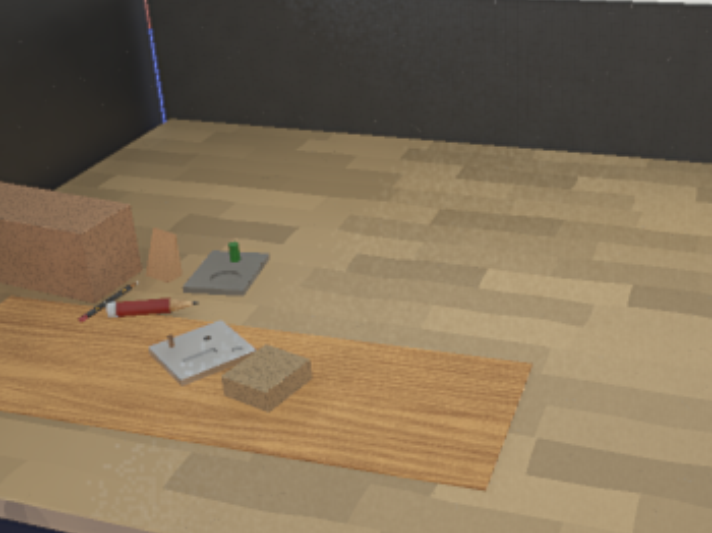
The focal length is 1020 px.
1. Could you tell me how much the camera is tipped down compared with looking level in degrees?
27
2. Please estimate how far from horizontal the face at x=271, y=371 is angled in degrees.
1
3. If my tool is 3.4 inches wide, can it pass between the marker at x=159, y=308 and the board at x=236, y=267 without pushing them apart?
No.
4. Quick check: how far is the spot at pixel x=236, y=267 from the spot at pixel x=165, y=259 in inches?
3.6
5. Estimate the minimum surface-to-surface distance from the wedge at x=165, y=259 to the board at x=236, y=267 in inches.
0.8
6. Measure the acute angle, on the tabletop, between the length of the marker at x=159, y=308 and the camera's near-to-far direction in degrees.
90
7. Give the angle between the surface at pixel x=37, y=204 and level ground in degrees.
0
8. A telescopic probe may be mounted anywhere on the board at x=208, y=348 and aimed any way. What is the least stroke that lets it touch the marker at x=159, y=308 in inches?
2.1
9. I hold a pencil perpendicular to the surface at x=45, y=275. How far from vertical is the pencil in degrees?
90
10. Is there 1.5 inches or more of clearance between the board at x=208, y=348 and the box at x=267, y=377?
No.
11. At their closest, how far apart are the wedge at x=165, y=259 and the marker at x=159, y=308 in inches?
2.9
